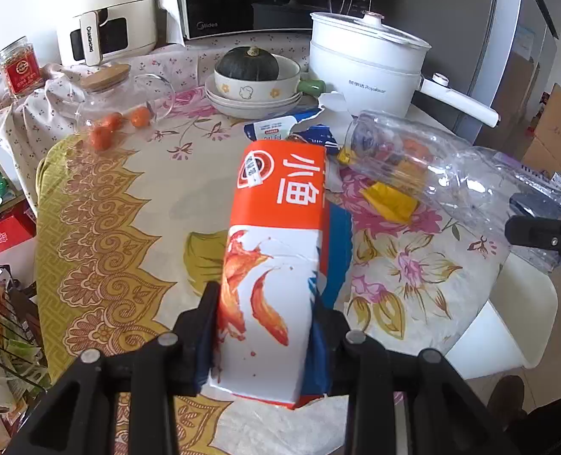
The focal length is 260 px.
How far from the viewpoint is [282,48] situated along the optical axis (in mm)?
502

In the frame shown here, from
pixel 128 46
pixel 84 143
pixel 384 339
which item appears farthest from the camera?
pixel 128 46

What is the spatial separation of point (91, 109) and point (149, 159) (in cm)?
12.8

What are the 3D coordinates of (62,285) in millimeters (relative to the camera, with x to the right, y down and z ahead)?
(-233, 65, 204)

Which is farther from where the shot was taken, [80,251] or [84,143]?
[84,143]

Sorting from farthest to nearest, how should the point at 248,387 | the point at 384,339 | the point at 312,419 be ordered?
the point at 384,339
the point at 312,419
the point at 248,387

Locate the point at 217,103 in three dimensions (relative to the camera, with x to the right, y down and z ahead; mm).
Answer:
(-99, -199, 378)

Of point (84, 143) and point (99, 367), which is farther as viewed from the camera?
point (84, 143)

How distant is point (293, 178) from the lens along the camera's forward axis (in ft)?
0.40

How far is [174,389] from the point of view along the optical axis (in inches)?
2.51

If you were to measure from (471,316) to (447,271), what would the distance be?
0.199 ft

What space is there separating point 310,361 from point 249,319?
2.9 cm

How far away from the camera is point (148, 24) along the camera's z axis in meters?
0.38

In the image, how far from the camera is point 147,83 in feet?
1.38

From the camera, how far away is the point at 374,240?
278 millimetres

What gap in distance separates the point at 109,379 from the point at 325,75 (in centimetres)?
48.3

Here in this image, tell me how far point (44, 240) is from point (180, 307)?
218 mm

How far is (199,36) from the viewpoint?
0.38 meters

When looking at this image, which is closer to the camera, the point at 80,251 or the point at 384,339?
the point at 384,339

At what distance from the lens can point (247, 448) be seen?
14.6 centimetres

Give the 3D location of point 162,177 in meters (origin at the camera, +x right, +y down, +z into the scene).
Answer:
(-0.154, -0.066, 0.315)

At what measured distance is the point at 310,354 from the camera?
0.09 meters

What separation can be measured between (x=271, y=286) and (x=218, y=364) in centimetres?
3.7
